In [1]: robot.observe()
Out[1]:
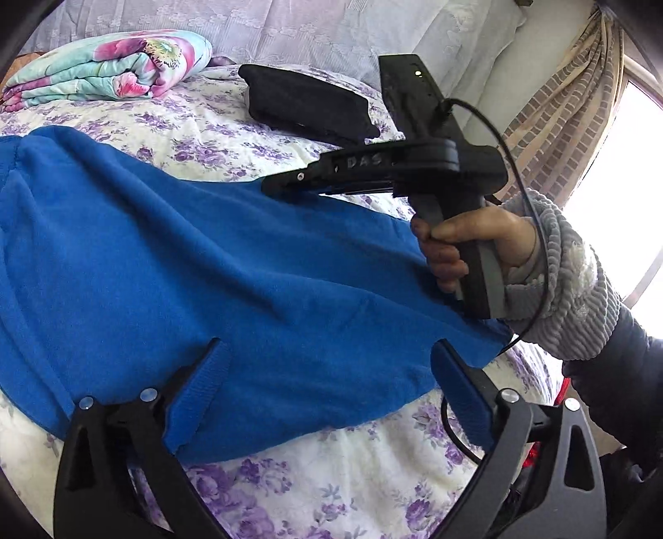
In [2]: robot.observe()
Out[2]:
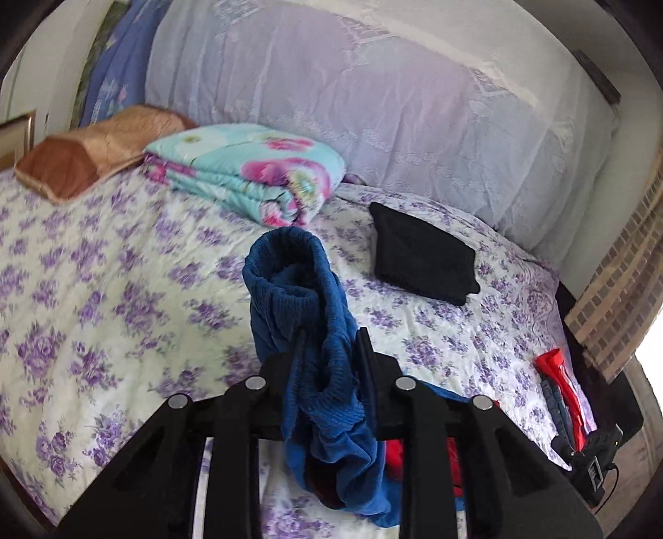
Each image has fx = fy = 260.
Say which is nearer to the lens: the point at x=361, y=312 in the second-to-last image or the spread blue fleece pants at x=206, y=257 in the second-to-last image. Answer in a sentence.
Comparing how far the point at x=361, y=312 in the second-to-last image and the spread blue fleece pants at x=206, y=257 in the second-to-last image are from the camera, the nearer is the spread blue fleece pants at x=206, y=257 in the second-to-last image.
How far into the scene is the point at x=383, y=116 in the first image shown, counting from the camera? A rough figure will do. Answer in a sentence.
The camera sees the point at x=383, y=116 in the first image shown at a depth of 66 cm.
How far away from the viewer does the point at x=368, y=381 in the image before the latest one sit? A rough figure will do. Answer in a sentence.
The camera is separated from the point at x=368, y=381 in the image before the latest one by 12 cm.
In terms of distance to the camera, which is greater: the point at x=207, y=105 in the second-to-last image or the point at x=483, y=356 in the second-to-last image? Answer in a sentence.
Comparing the point at x=207, y=105 in the second-to-last image with the point at x=483, y=356 in the second-to-last image, the object at greater depth is the point at x=207, y=105 in the second-to-last image.
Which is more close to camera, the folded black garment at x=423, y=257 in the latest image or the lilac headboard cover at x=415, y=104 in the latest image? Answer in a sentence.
Of the folded black garment at x=423, y=257 in the latest image and the lilac headboard cover at x=415, y=104 in the latest image, the camera is closer to the folded black garment.
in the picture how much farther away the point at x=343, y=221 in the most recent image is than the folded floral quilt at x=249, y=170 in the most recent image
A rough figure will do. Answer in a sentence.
The additional distance from the camera to the point at x=343, y=221 in the most recent image, beyond the folded floral quilt at x=249, y=170 in the most recent image, is 20 cm.
